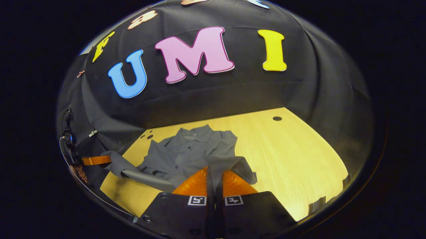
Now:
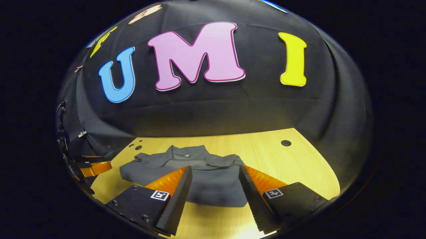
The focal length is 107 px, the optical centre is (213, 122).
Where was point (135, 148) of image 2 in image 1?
[147, 138]
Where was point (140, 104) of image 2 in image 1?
[151, 96]
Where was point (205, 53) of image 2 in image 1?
[203, 52]
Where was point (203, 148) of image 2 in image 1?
[208, 127]
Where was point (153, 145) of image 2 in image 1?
[164, 132]
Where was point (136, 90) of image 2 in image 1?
[147, 85]
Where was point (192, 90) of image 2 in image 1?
[195, 80]
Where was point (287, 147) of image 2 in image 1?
[278, 122]
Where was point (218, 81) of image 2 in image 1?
[214, 72]
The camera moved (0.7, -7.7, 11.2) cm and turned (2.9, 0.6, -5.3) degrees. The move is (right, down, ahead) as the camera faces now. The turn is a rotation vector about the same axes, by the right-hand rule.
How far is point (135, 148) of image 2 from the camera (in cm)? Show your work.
Same point in image 1: (147, 138)
Lens distortion: too large to triangulate
Depth by eye ≈ 54.6 cm
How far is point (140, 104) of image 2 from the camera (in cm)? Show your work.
Same point in image 1: (151, 96)
Lens distortion: too large to triangulate
Depth by eye ≈ 44.5 cm
